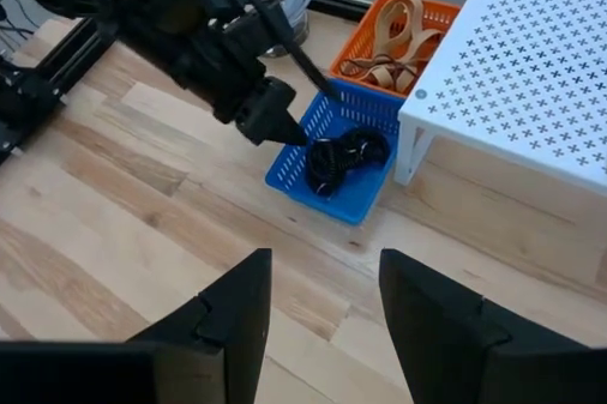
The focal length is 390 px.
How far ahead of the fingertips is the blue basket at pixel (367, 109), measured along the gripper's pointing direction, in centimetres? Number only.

37.4

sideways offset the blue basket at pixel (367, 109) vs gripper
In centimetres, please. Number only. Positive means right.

8.1

